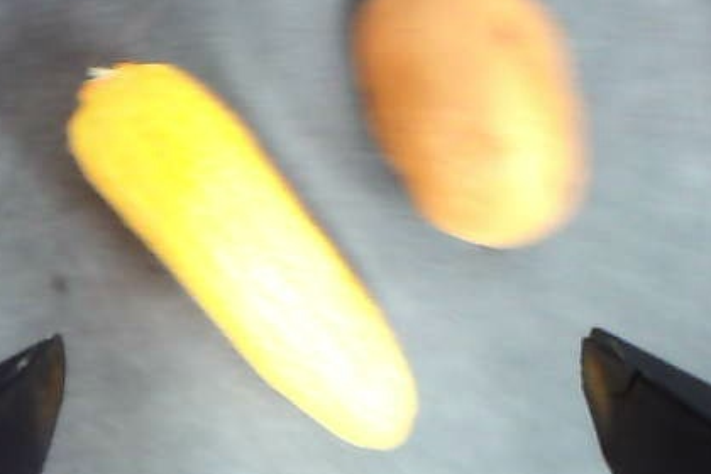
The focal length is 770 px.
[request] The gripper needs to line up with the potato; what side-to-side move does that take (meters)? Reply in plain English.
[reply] Close to 0.040 meters to the right.
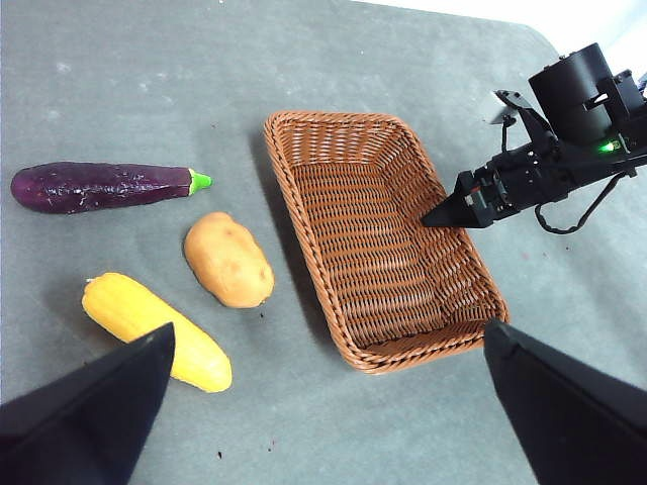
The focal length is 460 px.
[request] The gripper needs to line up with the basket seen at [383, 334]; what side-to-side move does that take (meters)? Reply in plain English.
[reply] Close to 0.053 meters to the right.
